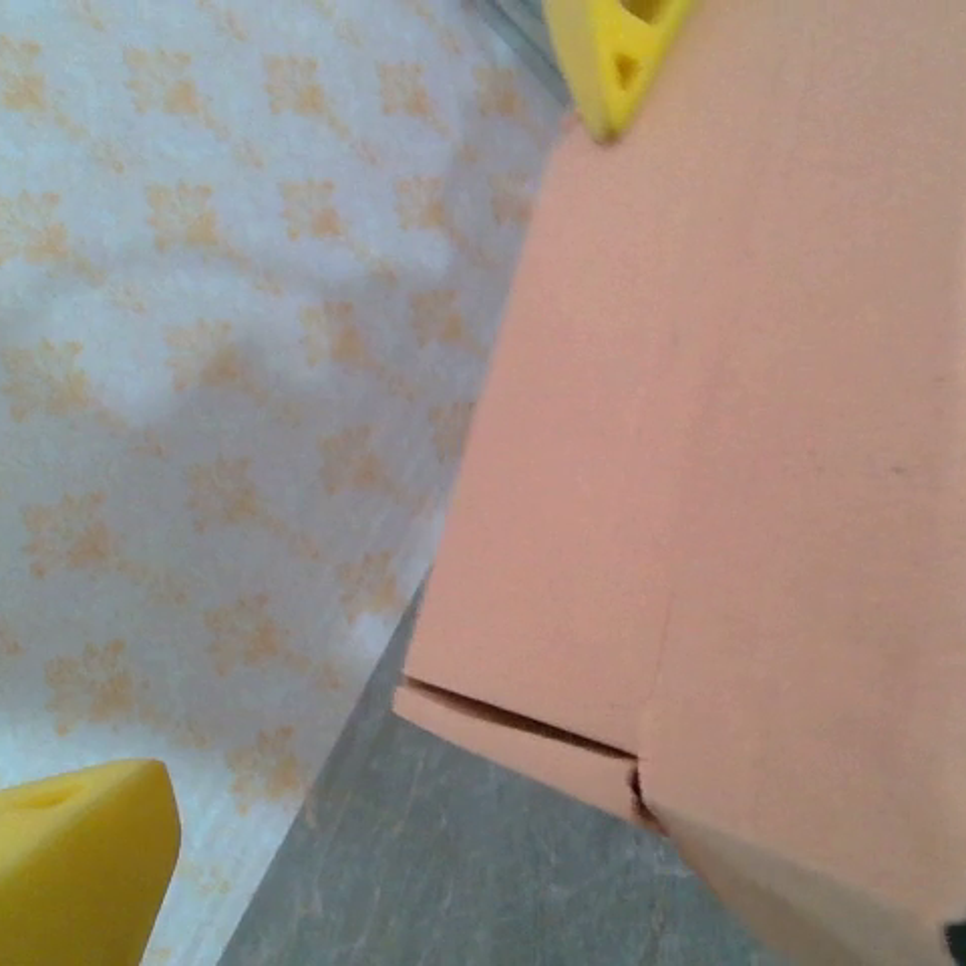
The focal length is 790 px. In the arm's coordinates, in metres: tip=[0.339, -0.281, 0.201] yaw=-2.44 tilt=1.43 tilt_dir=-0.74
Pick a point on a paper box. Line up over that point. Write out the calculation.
Paper box: pixel (717, 612)
Spot straight below the gripper: (552, 784)
Error right in the image ≈ 0.031 m
Error up in the image ≈ 0.001 m
Image right, in the arm's axes = (cos(yaw), sin(yaw)) = (cos(-2.44), sin(-2.44)) = (-0.764, -0.645)
Image up, in the arm's axes = (-sin(yaw), cos(yaw)) = (0.645, -0.764)
Move = error right × image right + error up × image up = 0.031 × (-0.764, -0.645) + 0.001 × (0.645, -0.764) = (-0.023, -0.021) m
New position = tip + move = (0.339, -0.281) + (-0.023, -0.021) = (0.316, -0.302) m
Distance to move = √((-0.023)² + (-0.021)²) = 0.031 m
Already lined up (within 0.02 m)? 0.031 ≥ 0.02, so no
